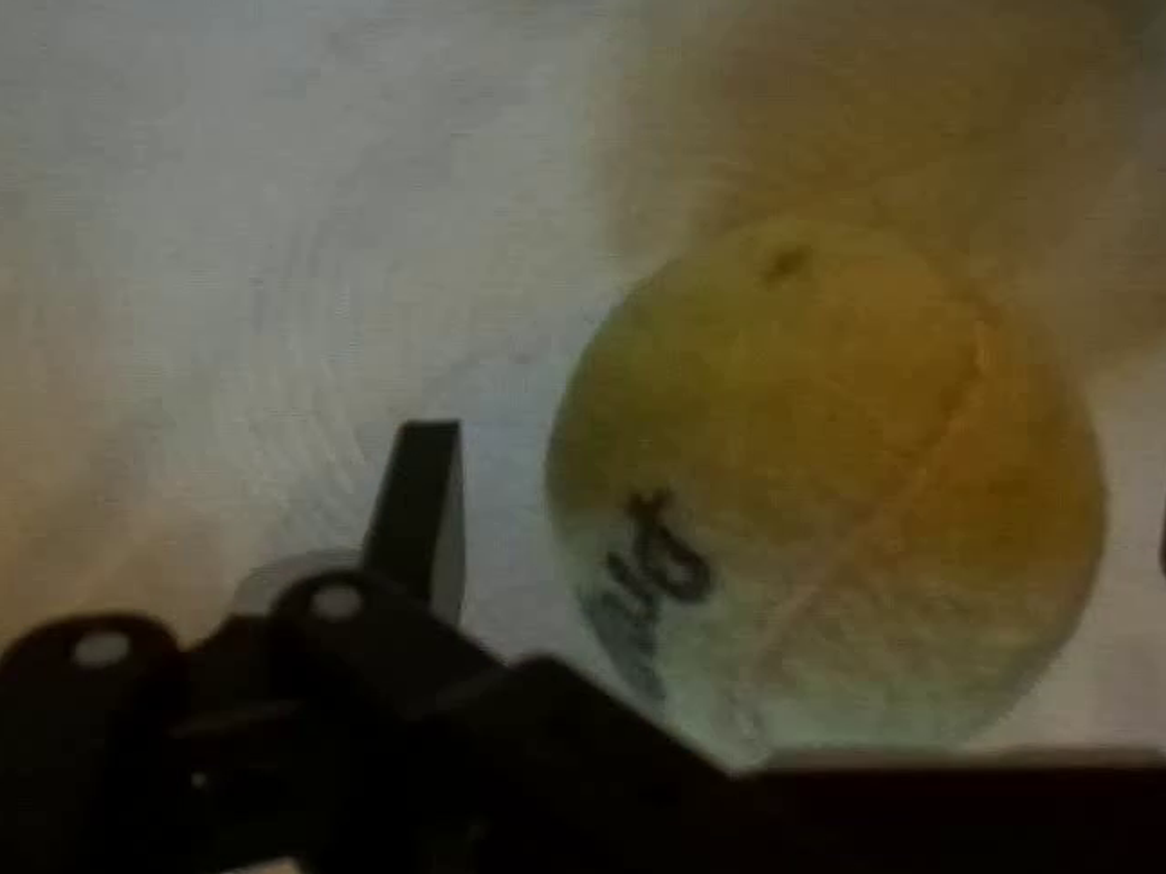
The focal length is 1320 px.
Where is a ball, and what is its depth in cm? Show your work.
Location: (826, 469)
Endpoints: (597, 334), (1042, 668)
Apparent size = √((1042 - 597)² + (668 - 334)²) = 556 px
Actual size ≈ 5.9 cm
Distance from the camera = focal length · actual size / apparent size = 1320 · 5.9 / 556 = 14.0 cm
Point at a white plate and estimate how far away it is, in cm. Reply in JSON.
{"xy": [305, 96], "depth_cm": 16.8}
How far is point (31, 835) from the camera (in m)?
0.088
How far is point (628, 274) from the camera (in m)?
0.186
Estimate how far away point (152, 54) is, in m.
0.158
